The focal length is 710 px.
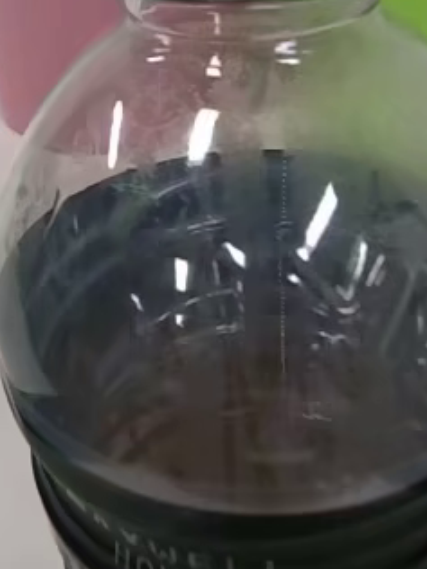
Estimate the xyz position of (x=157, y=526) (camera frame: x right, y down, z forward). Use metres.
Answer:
(-0.006, 0.025, 0.077)

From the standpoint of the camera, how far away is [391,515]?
77 millimetres

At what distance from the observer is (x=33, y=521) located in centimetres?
20.2

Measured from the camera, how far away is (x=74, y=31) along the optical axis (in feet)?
1.068

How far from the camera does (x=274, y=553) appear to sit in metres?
0.075

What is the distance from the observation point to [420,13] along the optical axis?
28.6 cm

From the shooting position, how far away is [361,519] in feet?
0.247

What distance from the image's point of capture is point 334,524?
2.93 inches

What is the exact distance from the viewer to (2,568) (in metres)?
0.193

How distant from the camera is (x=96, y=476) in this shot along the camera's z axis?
80mm
